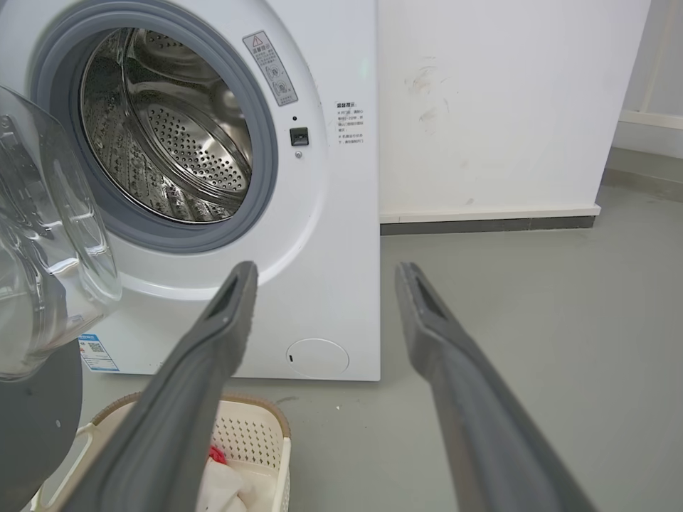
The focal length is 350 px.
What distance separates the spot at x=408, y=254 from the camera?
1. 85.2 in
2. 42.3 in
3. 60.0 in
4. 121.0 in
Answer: 2
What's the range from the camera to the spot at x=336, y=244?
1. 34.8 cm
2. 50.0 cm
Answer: 2
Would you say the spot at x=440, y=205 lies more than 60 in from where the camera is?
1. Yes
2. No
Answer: 2
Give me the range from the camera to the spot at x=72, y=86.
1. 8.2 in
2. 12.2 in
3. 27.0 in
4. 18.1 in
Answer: 4
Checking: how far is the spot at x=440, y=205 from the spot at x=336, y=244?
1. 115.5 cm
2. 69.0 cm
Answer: 2
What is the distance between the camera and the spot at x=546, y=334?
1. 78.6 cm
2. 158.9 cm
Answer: 1
